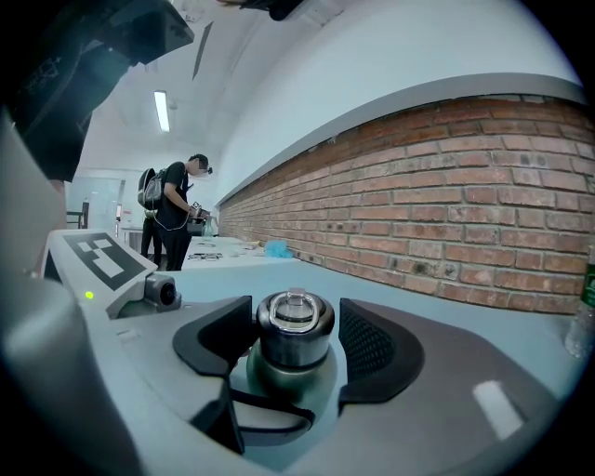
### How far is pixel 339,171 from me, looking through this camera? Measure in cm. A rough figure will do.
60 cm

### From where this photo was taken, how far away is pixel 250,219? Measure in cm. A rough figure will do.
145 cm

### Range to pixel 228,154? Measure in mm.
2292 mm

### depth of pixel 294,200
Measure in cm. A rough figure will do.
86 cm

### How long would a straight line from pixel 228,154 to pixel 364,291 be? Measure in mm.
2984 mm

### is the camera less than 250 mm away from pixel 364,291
no

